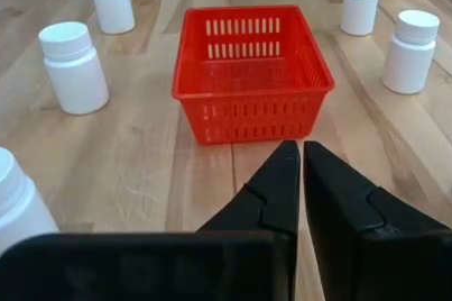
Operator: Give me the in-plane correction for aiming the gripper at the cap at column 65, row 39.
Robot: Roughly 17 cm to the left and 0 cm up.
Operator: Give the horizontal offset in the image from the fingertips to the basket at column 251, row 75.
Robot: Should be 3 cm to the left.
Operator: The cap at column 65, row 39: still ahead of the fingertips after they advance 8 cm in the direction they face? (Y/N)
Robot: Y
